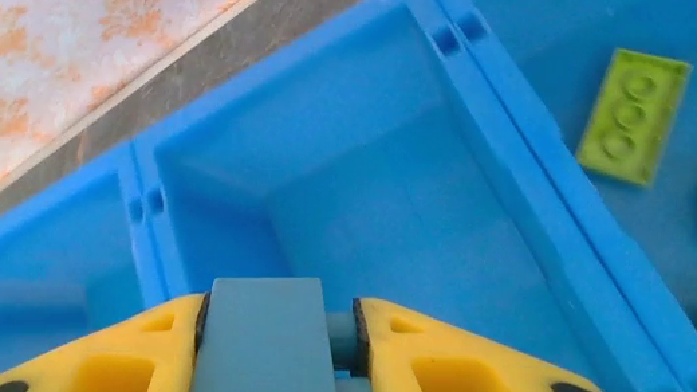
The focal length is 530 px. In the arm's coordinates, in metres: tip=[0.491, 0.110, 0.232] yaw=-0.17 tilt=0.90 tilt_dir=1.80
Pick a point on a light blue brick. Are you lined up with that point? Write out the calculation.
Light blue brick: pixel (262, 373)
Spot straight below the gripper: (289, 324)
Error right in the picture ≈ 0.007 m (measured in the arm's xy plane; from this camera angle, the point appears left of the landing spot)
Error up in the picture ≈ -0.006 m
Picture right, in the arm's axes = (cos(yaw), sin(yaw)) = (cos(-0.17), sin(-0.17)) = (0.986, -0.169)
Picture up, in the arm's axes = (-sin(yaw), cos(yaw)) = (0.169, 0.986)
Move = error right × picture right + error up × picture up = 0.007 × (0.986, -0.169) + (-0.006) × (0.169, 0.986) = (0.006, -0.007) m
New position = tip + move = (0.491, 0.110) + (0.006, -0.007) = (0.497, 0.103) m
Length of the move = √(0.006² + (-0.007)²) = 0.009 m
Lined up (within 0.02 m)? 0.009 < 0.02, so yes
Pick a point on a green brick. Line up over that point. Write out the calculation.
Green brick: pixel (633, 116)
Spot straight below the gripper: (289, 324)
Error right in the picture ≈ 0.092 m
Error up in the picture ≈ 0.095 m
Picture right, in the arm's axes = (cos(yaw), sin(yaw)) = (cos(-0.17), sin(-0.17)) = (0.986, -0.169)
Picture up, in the arm's axes = (-sin(yaw), cos(yaw)) = (0.169, 0.986)
Move = error right × picture right + error up × picture up = 0.092 × (0.986, -0.169) + 0.095 × (0.169, 0.986) = (0.107, 0.078) m
New position = tip + move = (0.491, 0.110) + (0.107, 0.078) = (0.598, 0.188) m
Length of the move = √(0.107² + 0.078²) = 0.132 m
Already lined up (within 0.02 m)? 0.132 ≥ 0.02, so no
